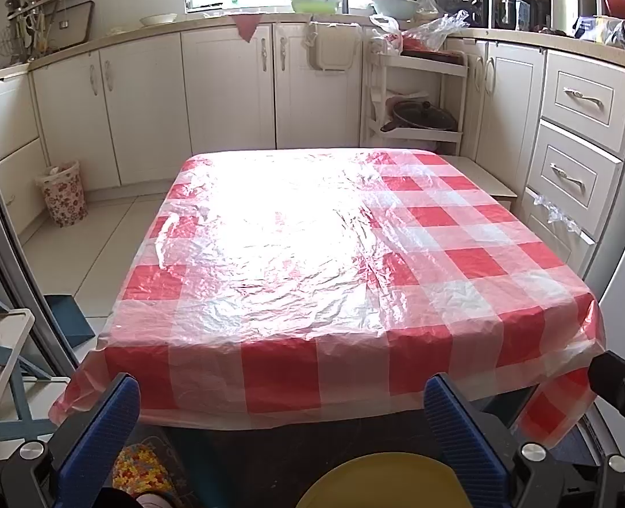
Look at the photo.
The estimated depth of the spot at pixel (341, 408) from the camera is 251 mm.
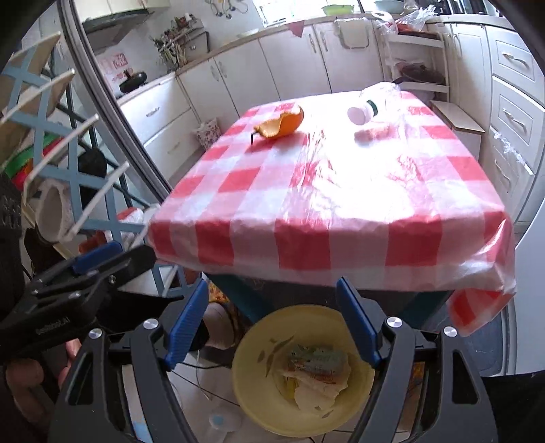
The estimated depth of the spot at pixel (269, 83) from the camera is 1220 mm.
